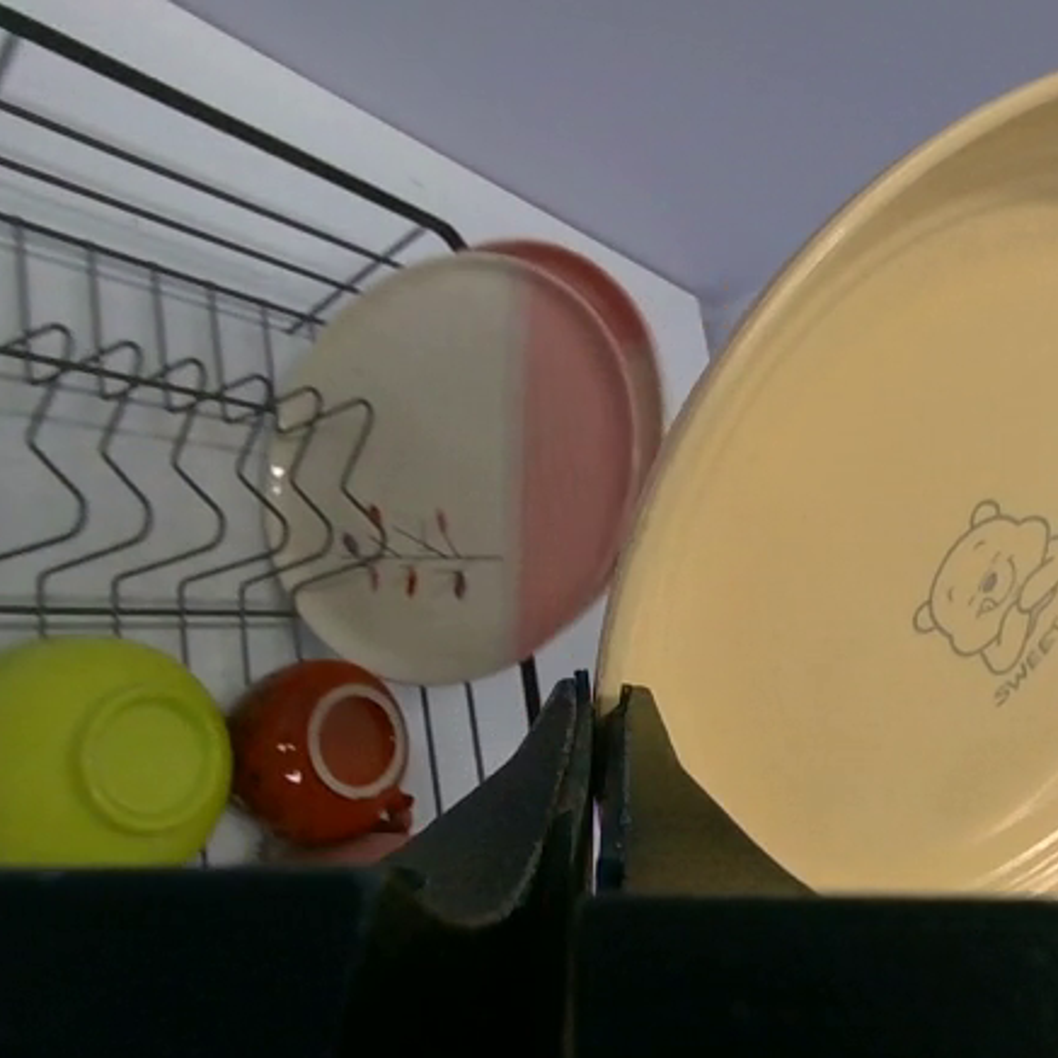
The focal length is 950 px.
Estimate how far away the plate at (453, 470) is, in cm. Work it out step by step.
True span: about 20.5 cm
Edges: (425, 265), (476, 676)
Apparent span = sqrt((476 - 425)^2 + (676 - 265)^2) = 414 px
Distance = focal length * true span / apparent span = 950 * 20.5 / 414 = 47.0 cm
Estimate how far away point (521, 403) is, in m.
0.447
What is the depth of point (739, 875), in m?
0.076
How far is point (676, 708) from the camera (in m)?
0.166
